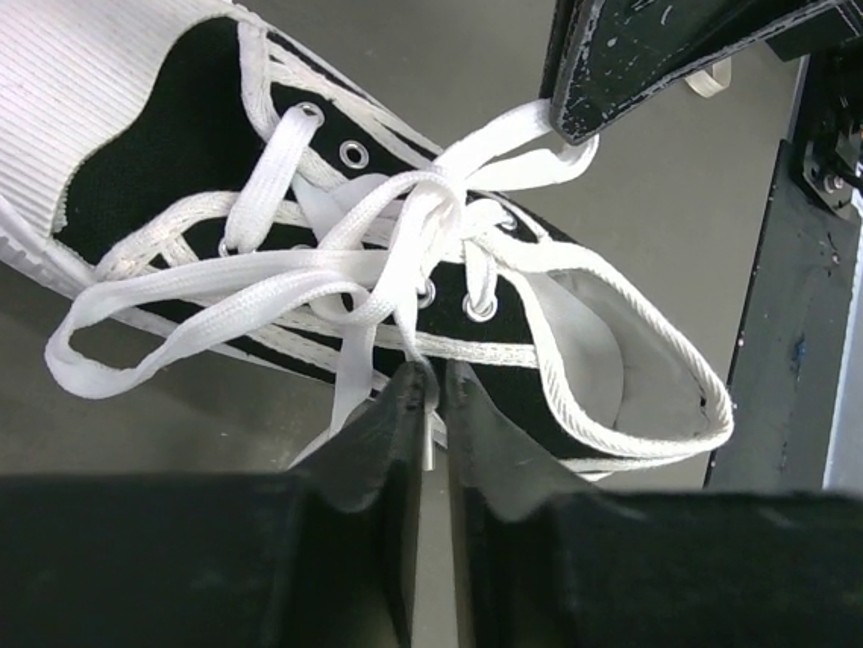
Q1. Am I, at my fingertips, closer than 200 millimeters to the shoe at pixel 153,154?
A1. Yes.

